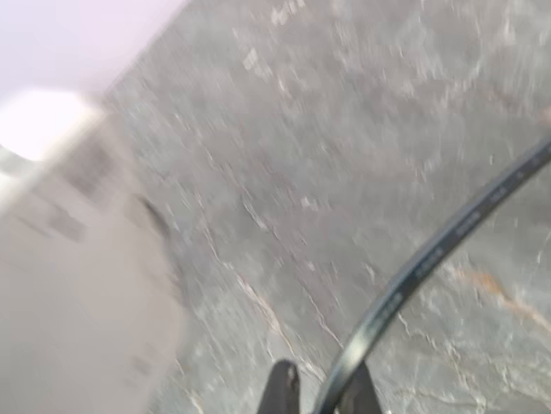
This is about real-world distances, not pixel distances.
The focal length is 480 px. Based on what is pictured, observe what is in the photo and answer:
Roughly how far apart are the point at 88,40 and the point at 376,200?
0.429 meters

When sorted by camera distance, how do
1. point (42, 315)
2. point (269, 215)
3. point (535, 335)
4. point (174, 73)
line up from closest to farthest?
1. point (42, 315)
2. point (535, 335)
3. point (269, 215)
4. point (174, 73)

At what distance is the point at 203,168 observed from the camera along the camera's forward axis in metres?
0.423

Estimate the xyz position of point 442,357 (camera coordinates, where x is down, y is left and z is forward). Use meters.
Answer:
(0.071, -0.088, 0.261)

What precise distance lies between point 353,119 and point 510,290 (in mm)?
151

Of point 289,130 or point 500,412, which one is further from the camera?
point 289,130

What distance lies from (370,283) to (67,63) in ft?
1.520

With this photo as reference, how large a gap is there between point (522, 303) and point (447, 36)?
0.173m

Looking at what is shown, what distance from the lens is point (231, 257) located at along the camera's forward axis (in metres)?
0.372

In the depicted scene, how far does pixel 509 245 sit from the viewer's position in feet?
0.836

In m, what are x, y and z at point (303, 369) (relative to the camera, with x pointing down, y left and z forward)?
(0.087, -0.019, 0.308)

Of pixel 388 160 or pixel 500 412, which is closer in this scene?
pixel 500 412

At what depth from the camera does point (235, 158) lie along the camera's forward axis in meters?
0.405

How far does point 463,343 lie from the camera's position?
0.256 m

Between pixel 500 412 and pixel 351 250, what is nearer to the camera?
pixel 500 412

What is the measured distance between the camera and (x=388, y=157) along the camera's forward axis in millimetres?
317

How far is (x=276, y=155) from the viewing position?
1.240ft

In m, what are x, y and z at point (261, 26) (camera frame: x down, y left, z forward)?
(-0.164, 0.012, 0.445)

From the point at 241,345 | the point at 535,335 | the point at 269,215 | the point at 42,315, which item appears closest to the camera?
the point at 42,315

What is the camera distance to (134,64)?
1.839 feet

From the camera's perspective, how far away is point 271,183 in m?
0.371

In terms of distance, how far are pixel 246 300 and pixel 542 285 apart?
0.616ft

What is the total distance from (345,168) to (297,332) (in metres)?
0.104
